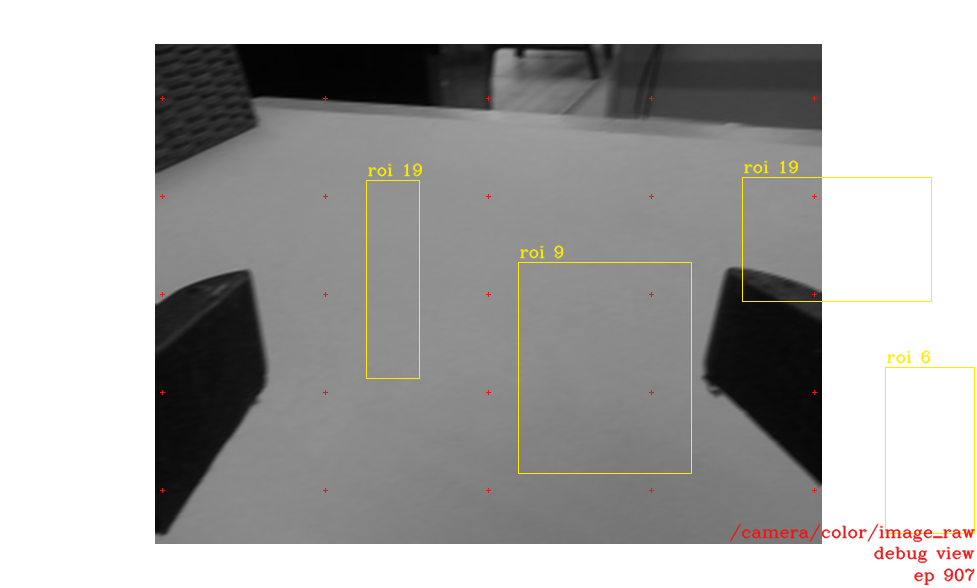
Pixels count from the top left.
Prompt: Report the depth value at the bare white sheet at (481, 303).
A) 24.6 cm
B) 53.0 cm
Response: A)

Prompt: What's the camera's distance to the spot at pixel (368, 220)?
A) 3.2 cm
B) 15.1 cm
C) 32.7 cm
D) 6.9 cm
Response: C)

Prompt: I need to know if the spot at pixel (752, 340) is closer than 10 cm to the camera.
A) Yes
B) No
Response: A)

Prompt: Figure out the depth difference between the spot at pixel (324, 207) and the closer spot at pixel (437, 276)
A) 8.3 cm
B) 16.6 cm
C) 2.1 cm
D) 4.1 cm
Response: A)

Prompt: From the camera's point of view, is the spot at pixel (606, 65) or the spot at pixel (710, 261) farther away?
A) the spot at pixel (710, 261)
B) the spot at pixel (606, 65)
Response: B)

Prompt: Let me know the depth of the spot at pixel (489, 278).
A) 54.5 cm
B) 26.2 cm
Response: B)

